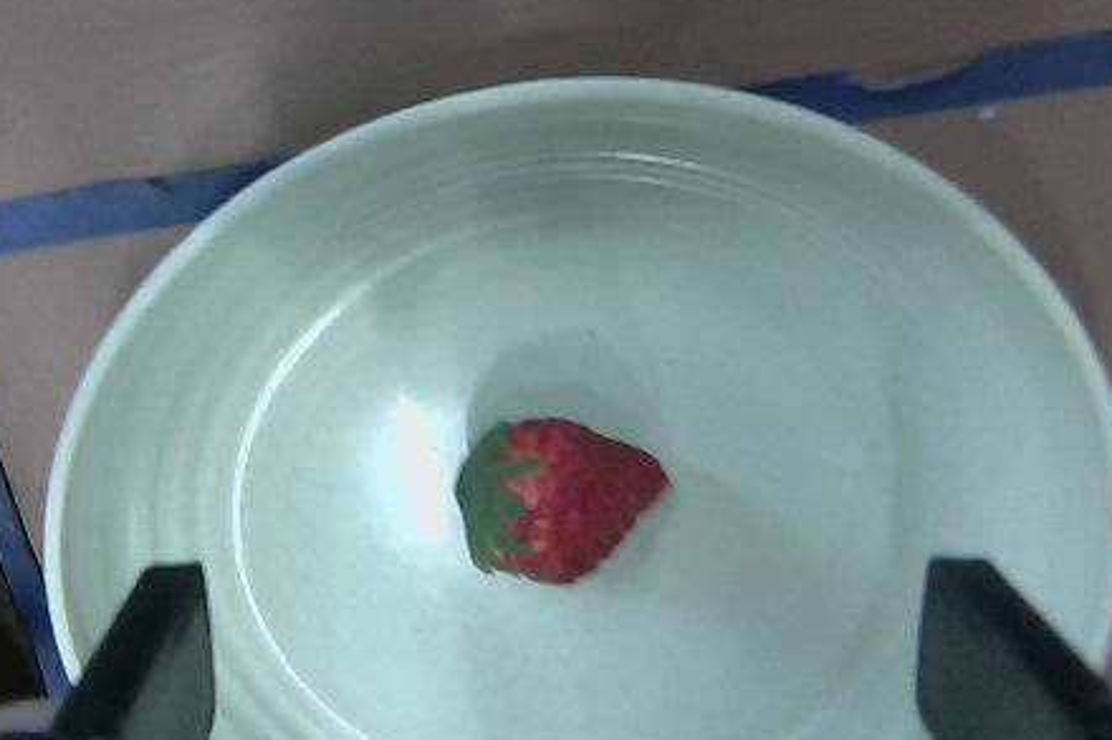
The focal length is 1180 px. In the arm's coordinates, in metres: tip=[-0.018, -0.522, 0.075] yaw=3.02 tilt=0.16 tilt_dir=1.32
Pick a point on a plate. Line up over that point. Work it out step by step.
Plate: pixel (706, 274)
Spot straight below the gripper: (554, 420)
Offset right in the picture: about 0.026 m
Offset up in the picture: about 0.024 m
Picture right, in the arm's axes = (cos(yaw), sin(yaw)) = (cos(3.02), sin(3.02)) = (-0.993, 0.121)
Picture up, in the arm's axes = (-sin(yaw), cos(yaw)) = (-0.121, -0.993)
Move = offset right * picture right + offset up * picture up = 0.026 * (-0.993, 0.121) + 0.024 * (-0.121, -0.993) = (-0.029, -0.021) m
New position = tip + move = (-0.018, -0.522) + (-0.029, -0.021) = (-0.047, -0.543) m
Distance to move = sqrt((-0.029)^2 + (-0.021)^2) = 0.036 m
Lined up to begin with (within 0.02 m)? 0.036 >= 0.02, so no
